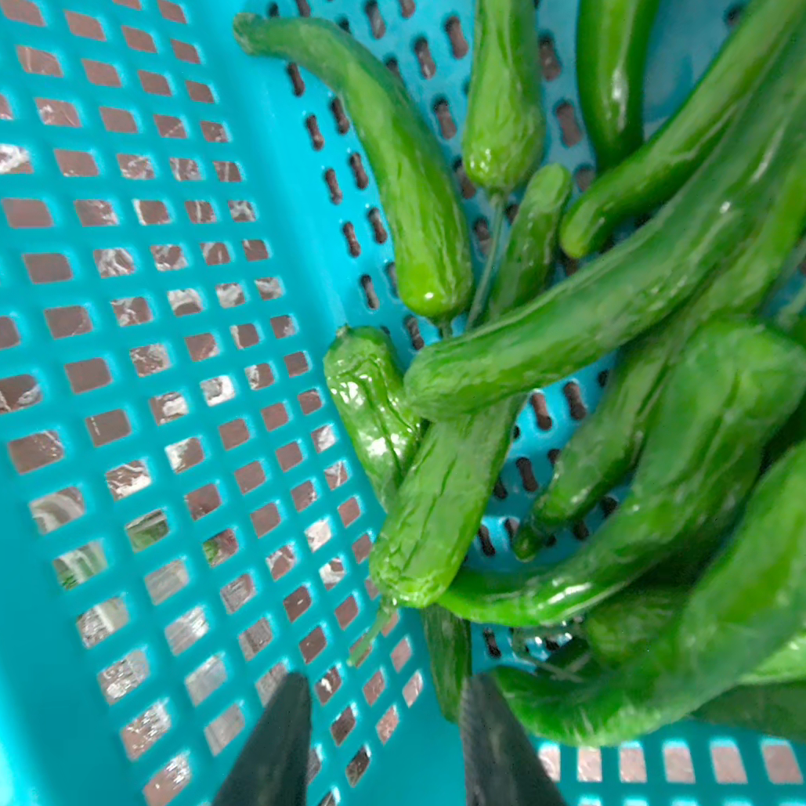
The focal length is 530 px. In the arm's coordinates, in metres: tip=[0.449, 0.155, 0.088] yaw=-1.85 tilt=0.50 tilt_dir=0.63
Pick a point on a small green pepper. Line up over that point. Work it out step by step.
Small green pepper: pixel (413, 177)
Going straight down, the gripper lands at: (450, 589)
Offset right in the picture: about -0.013 m
Offset up in the picture: about 0.094 m
Picture right, in the arm's axes = (cos(yaw), sin(yaw)) = (cos(-1.85), sin(-1.85)) = (-0.276, -0.961)
Picture up, in the arm's axes = (-sin(yaw), cos(yaw)) = (0.961, -0.276)
Move = offset right * picture right + offset up * picture up = -0.013 * (-0.276, -0.961) + 0.094 * (0.961, -0.276) = (0.094, -0.013) m
New position = tip + move = (0.449, 0.155) + (0.094, -0.013) = (0.543, 0.142) m
Distance to move = sqrt(0.094^2 + (-0.013)^2) = 0.095 m
Lined up already (within 0.02 m)? 0.095 >= 0.02, so no
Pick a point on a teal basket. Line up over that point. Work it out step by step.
Teal basket: pixel (63, 209)
Going straight down, the gripper lands at: (450, 589)
Offset right in the picture: about -0.075 m
Offset up in the picture: about 0.084 m
Picture right, in the arm's axes = (cos(yaw), sin(yaw)) = (cos(-1.85), sin(-1.85)) = (-0.276, -0.961)
Picture up, in the arm's axes = (-sin(yaw), cos(yaw)) = (0.961, -0.276)
Move = offset right * picture right + offset up * picture up = -0.075 * (-0.276, -0.961) + 0.084 * (0.961, -0.276) = (0.101, 0.049) m
New position = tip + move = (0.449, 0.155) + (0.101, 0.049) = (0.550, 0.204) m
Distance to move = sqrt(0.101^2 + 0.049^2) = 0.112 m
Lined up already (within 0.02 m)? 0.112 >= 0.02, so no
